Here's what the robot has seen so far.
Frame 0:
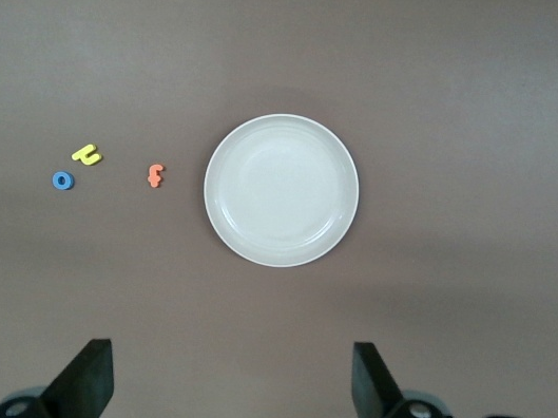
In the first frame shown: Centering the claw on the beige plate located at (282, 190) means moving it 4.0 centimetres to the right and 3.1 centimetres up.
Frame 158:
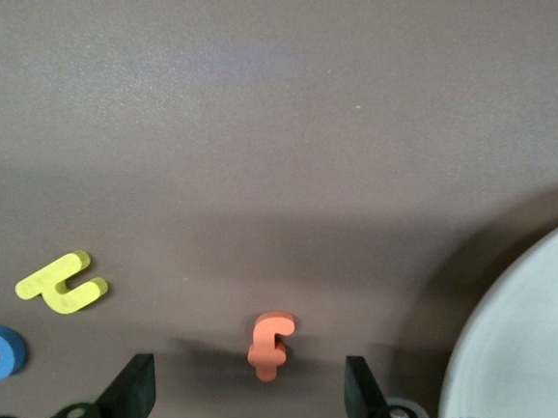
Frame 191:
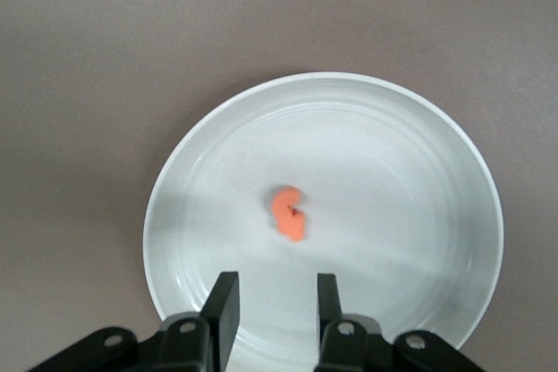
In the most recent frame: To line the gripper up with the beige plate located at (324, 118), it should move 2.2 centimetres to the right and 7.0 centimetres up.
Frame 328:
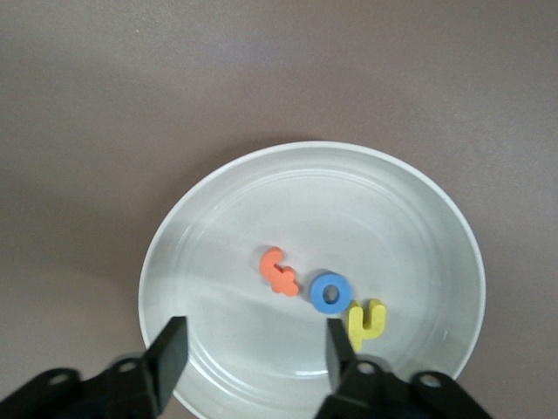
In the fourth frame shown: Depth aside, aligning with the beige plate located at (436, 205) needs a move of 9.6 centimetres to the right and 6.0 centimetres up.
